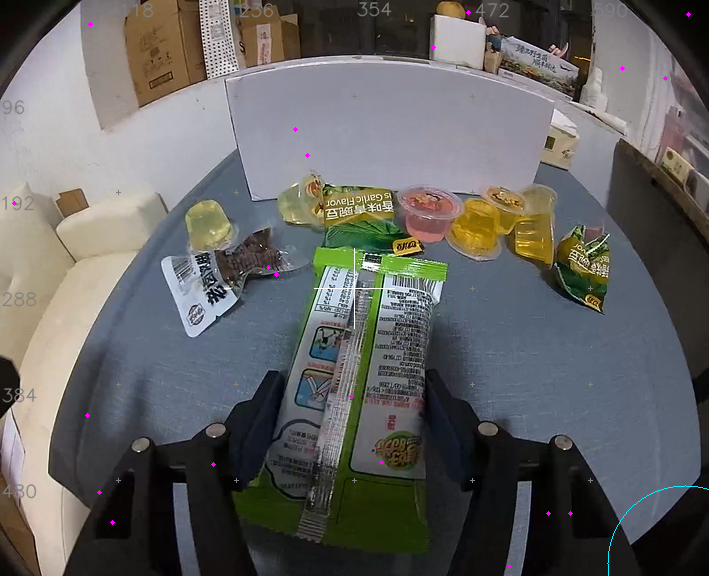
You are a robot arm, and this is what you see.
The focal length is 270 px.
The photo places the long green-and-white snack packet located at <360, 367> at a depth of 4.4 inches.
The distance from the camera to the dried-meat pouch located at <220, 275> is 6.0 inches.
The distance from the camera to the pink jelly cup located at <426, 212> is 6.5 inches.
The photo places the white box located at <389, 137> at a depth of 7.4 inches.
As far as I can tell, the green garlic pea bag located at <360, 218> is 6.8 inches from the camera.
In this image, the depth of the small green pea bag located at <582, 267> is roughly 5.3 inches.
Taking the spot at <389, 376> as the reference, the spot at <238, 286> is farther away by 1.8 inches.
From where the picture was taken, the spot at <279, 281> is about 6.6 inches away.
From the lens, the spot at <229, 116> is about 17.3 inches away.
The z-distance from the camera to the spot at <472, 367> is 5.1 inches.
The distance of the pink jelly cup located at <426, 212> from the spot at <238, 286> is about 5.0 inches.
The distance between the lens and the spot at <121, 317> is 6.1 inches.
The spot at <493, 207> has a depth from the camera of 6.8 inches.
